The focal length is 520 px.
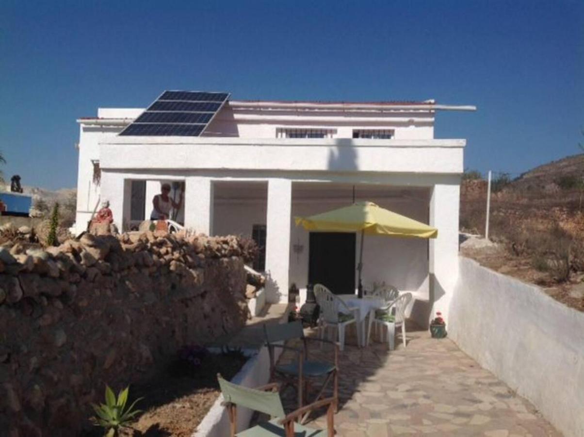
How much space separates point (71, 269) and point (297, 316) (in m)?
7.40

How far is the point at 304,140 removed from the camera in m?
11.1

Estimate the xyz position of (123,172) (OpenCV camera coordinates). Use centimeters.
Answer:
(-369, -100, 1132)

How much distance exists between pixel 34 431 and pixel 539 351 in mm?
5071

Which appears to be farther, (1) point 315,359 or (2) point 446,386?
(1) point 315,359

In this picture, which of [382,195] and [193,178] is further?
[382,195]

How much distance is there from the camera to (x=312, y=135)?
47.9 feet

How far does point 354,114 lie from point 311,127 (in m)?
1.25

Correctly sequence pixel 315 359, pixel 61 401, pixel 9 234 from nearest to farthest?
1. pixel 61 401
2. pixel 9 234
3. pixel 315 359

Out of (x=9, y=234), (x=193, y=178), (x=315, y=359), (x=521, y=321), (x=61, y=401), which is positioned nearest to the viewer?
(x=61, y=401)

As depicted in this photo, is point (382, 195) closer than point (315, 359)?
No

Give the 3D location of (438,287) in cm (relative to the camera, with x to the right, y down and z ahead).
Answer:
(297, 139, 1048)

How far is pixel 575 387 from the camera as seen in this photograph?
15.9ft

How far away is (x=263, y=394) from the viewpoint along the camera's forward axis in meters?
3.19

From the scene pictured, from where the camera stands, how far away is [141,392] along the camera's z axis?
4.67m

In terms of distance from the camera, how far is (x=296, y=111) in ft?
47.0

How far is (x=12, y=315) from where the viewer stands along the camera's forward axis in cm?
313

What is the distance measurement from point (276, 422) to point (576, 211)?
13999 mm

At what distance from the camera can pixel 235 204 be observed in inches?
541

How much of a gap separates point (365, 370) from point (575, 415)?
3.33m

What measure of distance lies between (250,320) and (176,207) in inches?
187

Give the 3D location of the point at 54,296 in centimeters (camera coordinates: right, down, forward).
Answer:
(-165, 54, 359)

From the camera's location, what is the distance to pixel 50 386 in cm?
339
